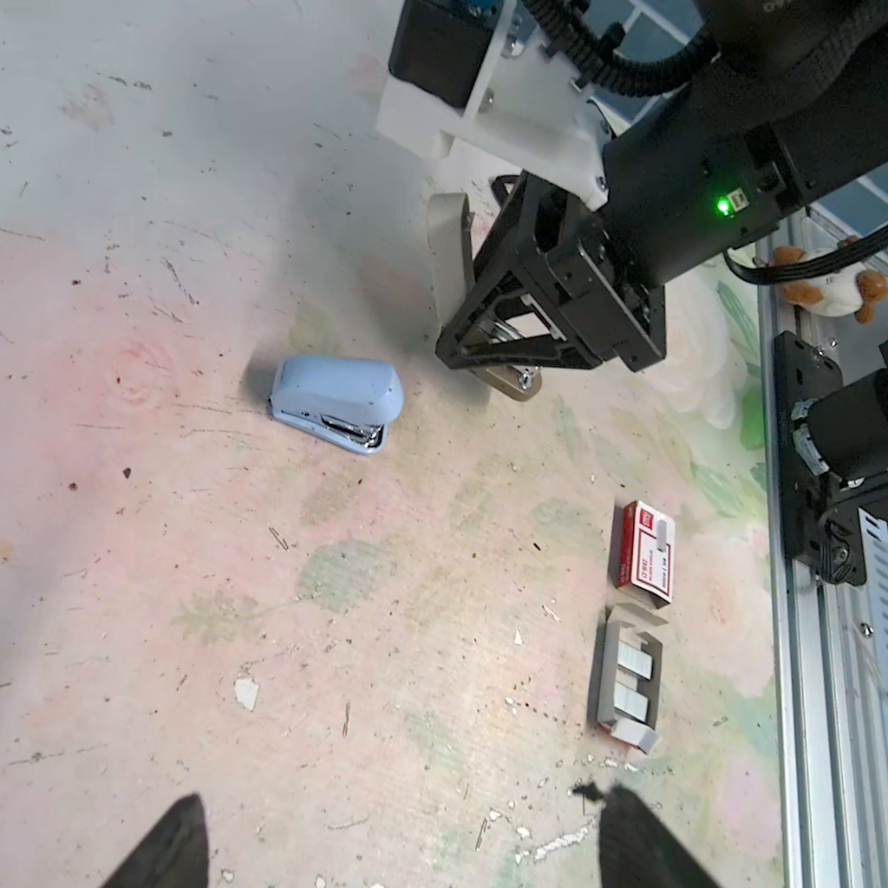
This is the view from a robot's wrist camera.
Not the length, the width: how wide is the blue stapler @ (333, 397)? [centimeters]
5.8 centimeters

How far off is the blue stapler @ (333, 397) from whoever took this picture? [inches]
10.4 inches

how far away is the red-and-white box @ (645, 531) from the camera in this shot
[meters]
0.342 meters

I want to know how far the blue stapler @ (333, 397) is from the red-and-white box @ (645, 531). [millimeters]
201 millimeters

